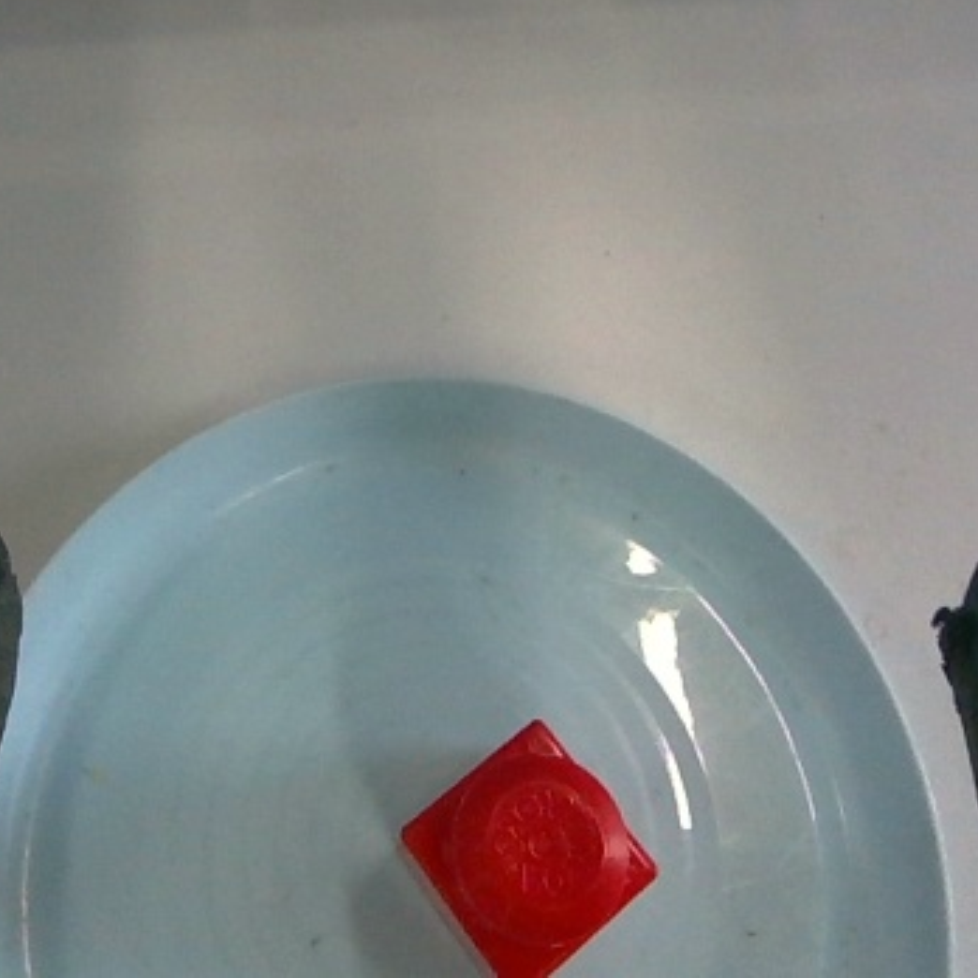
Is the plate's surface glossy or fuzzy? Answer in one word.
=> Glossy
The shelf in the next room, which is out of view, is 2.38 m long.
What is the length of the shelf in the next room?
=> The shelf in the next room is 2.38 m long.
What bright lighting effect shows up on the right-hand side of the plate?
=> White glare from reflected light shows up there.
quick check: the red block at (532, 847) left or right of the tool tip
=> right
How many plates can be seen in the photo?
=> There is one plate.
